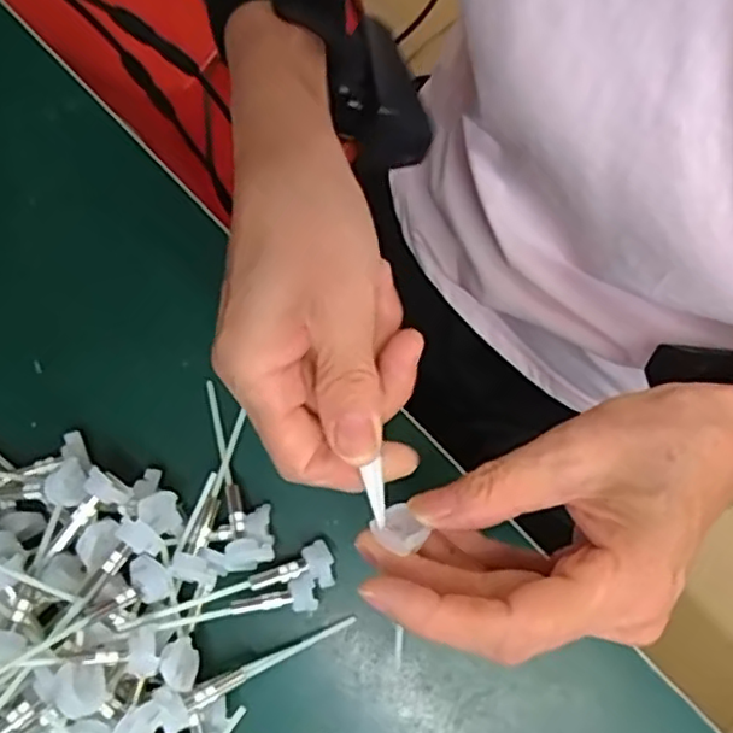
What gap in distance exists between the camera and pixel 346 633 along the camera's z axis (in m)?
0.327

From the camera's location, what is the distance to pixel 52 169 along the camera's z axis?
1.243ft

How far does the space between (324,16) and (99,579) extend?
0.753ft

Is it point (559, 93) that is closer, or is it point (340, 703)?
point (559, 93)

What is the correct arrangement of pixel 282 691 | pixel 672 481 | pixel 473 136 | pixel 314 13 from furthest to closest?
pixel 473 136 → pixel 282 691 → pixel 314 13 → pixel 672 481

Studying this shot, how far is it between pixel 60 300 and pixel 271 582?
0.552ft

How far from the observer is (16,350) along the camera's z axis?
358mm

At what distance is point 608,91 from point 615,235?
0.061 m

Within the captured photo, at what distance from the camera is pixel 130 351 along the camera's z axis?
1.172ft

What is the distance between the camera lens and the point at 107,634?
29.4cm

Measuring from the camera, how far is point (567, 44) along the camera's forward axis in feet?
0.856

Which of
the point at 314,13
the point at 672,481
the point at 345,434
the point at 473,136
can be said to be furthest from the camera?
the point at 473,136

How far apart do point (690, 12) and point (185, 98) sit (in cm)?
56.8

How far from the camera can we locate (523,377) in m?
0.480

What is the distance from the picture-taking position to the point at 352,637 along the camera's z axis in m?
0.327

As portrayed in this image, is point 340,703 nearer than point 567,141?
No

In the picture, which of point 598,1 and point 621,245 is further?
point 621,245

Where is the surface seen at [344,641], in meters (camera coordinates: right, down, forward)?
(-0.010, 0.120, 0.327)

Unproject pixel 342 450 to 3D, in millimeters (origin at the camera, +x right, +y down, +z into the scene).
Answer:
(-8, 28, 253)

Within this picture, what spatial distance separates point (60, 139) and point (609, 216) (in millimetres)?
265

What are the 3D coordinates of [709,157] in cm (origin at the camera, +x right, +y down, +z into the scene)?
(11.1, -6.8, 24.3)

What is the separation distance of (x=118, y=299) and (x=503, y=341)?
0.792 feet

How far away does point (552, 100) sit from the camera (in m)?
0.279
